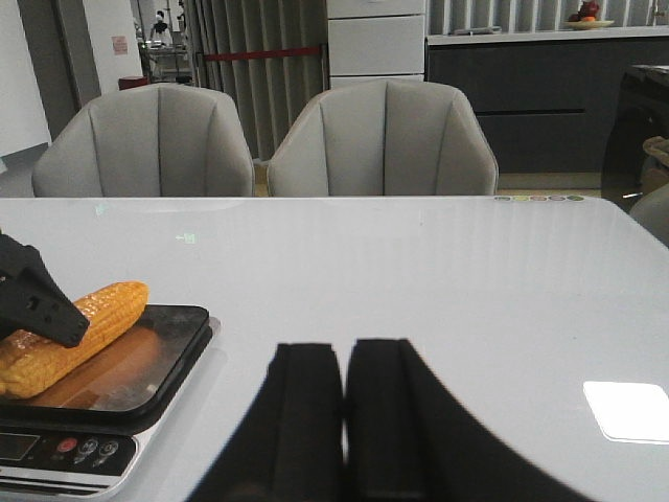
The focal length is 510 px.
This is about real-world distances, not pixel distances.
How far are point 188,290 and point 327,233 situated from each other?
226 mm

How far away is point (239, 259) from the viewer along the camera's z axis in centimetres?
66.6

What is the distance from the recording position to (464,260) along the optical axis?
2.086 ft

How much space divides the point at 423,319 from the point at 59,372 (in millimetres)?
321

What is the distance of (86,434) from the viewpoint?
348 millimetres

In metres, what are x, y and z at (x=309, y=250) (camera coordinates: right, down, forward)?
(-0.029, 0.016, 0.685)

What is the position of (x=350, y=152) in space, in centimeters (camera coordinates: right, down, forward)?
(4.4, -19.6, 116.2)

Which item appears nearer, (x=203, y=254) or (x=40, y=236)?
(x=203, y=254)

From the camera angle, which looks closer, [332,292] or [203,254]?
[332,292]

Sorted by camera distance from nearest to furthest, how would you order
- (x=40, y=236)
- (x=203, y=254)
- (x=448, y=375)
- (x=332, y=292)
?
1. (x=448, y=375)
2. (x=332, y=292)
3. (x=203, y=254)
4. (x=40, y=236)

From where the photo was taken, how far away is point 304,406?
91 millimetres

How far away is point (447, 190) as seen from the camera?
1.086 meters

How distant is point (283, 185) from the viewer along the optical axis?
1115mm

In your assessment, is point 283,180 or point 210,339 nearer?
point 210,339

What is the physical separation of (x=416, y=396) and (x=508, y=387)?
359mm

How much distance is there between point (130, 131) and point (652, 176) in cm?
145.6

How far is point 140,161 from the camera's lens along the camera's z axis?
1.222m

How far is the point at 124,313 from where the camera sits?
42.7 cm

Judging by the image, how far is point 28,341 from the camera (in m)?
0.365

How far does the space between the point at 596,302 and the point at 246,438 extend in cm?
53.4

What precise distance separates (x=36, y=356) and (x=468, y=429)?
0.363 meters

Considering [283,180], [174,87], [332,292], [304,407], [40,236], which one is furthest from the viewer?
[174,87]

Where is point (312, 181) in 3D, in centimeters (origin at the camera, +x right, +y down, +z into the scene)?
(-4.3, -12.8, 114.6)
